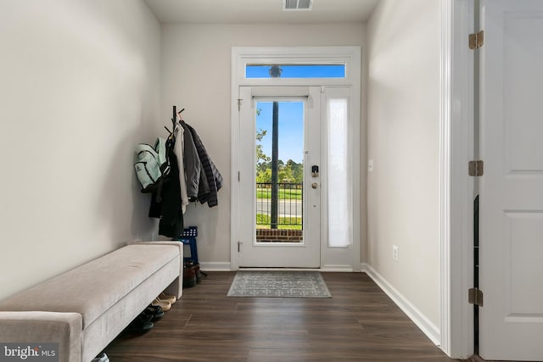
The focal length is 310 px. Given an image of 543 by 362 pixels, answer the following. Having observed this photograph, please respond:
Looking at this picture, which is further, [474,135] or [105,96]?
[105,96]

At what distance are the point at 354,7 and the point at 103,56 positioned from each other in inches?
95.6

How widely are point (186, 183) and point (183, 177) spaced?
0.20 feet

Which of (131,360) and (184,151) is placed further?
(184,151)

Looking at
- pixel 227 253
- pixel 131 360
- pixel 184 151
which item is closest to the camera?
pixel 131 360

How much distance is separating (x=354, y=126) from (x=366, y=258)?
1.50 m

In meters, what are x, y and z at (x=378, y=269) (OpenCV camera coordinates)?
(1.07, 0.88, 3.08)

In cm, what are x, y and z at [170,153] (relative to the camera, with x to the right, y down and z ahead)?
(-94, -25, 290)

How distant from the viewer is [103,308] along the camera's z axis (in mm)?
1454

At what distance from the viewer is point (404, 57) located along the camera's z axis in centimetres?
248

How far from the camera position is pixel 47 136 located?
1.75m

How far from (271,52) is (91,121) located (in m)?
2.10

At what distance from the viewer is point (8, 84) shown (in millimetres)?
1501

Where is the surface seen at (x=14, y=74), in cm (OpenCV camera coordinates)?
(-127, -53, 153)

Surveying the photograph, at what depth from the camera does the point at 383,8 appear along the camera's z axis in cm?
295

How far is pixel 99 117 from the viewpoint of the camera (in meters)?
2.27

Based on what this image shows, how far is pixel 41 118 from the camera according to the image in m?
1.70

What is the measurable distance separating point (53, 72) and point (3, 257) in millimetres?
1040

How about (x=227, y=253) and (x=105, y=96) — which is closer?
(x=105, y=96)

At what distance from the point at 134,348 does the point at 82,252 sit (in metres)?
0.72

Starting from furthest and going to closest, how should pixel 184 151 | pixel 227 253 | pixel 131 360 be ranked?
1. pixel 227 253
2. pixel 184 151
3. pixel 131 360

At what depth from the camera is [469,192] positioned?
180 centimetres

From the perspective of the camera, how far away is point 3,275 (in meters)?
1.47
